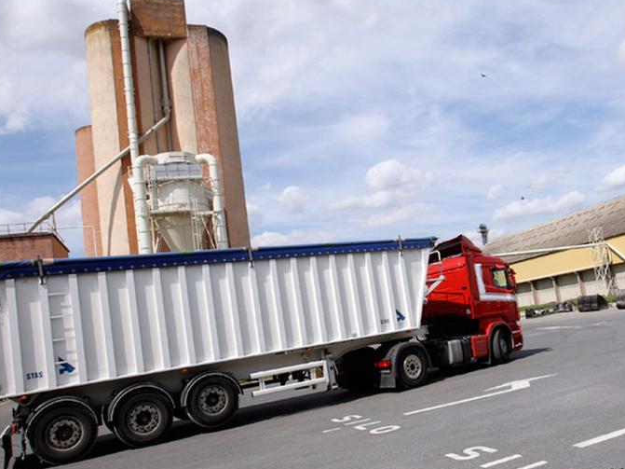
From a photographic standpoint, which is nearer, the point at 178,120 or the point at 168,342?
the point at 168,342

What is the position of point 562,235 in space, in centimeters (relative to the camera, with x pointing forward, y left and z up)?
(5298, -2331, -9)

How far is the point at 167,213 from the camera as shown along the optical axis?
82.5ft

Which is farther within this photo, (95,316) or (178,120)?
(178,120)

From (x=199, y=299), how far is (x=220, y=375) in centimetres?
138

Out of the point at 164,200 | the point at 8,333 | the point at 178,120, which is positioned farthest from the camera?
the point at 178,120

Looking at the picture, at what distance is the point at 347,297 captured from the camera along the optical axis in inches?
458

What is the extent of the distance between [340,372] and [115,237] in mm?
20211

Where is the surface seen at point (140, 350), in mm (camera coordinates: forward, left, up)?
(9448, 2877, -1929)

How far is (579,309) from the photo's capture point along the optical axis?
115ft

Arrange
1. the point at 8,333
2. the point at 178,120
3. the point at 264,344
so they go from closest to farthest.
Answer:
the point at 8,333, the point at 264,344, the point at 178,120

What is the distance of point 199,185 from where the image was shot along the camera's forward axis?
84.8 ft

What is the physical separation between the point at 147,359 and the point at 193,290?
1394mm

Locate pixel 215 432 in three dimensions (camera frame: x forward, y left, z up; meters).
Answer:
(9.96, 1.71, -3.48)

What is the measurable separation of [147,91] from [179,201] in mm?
8016

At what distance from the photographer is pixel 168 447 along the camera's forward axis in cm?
908

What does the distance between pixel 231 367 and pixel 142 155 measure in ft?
68.1

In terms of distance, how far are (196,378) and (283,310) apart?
2066 mm

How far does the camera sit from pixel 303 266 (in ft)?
36.7

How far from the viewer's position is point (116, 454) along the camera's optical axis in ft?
29.7

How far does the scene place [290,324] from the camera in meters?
10.9

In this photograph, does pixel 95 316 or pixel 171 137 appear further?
pixel 171 137

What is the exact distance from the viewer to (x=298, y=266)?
11.1 meters
